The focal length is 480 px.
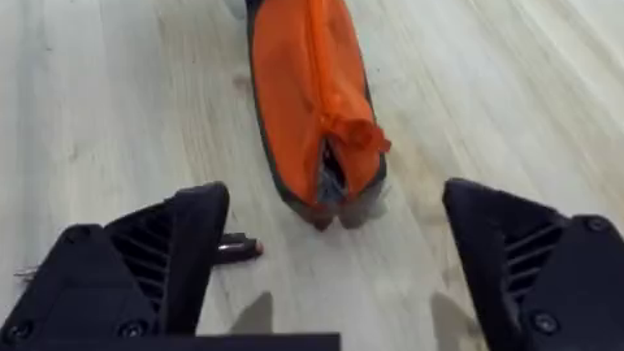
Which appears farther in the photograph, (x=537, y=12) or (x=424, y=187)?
(x=537, y=12)

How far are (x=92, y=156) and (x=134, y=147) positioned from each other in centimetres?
2.9

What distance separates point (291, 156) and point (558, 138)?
20.7cm

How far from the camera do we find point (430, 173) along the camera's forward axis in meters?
0.336

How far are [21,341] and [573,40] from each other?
17.34 inches

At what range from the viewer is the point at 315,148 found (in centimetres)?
26.7

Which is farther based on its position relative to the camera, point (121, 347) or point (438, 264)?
point (438, 264)

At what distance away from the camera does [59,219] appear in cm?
32.2

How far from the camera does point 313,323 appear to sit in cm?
28.7

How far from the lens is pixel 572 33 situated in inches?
15.95

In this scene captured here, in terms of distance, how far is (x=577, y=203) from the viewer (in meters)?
0.323

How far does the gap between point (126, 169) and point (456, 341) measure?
246mm

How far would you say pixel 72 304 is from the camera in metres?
0.120

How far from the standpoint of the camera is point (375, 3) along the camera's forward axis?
0.426m

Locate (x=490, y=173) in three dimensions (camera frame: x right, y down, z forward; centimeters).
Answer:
(12.8, -0.1, 33.6)

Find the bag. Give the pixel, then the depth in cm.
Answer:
(308, 76), 27.7 cm

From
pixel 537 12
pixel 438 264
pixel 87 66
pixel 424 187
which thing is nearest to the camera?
pixel 438 264

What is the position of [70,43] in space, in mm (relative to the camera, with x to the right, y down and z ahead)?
(-200, -110, 401)
